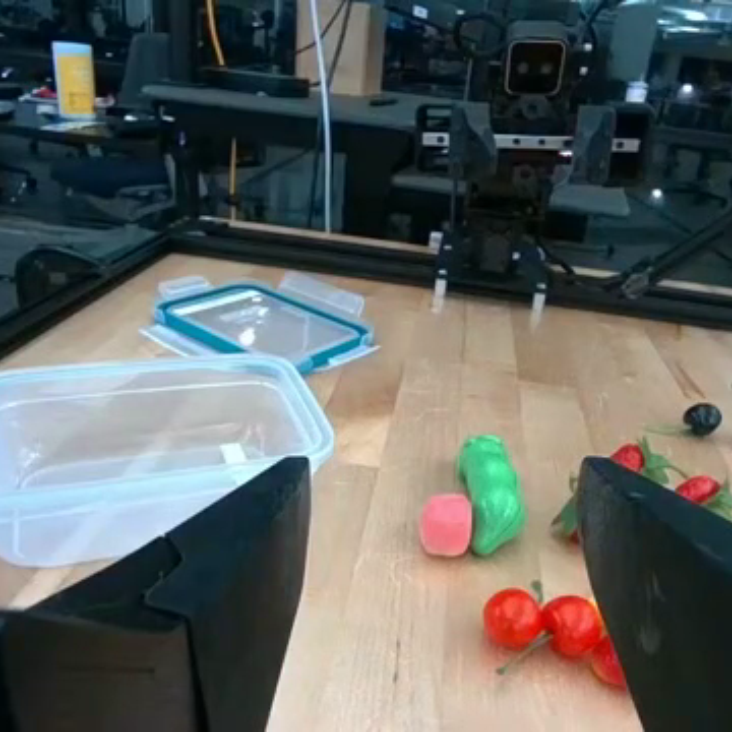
- Is the width of the green pea pod smaller than 4 centimeters?
A) Yes B) No
- A
- Horizontally speaking, does the green pea pod need to move left or right to be in the middle of the image?
A) left B) right
- A
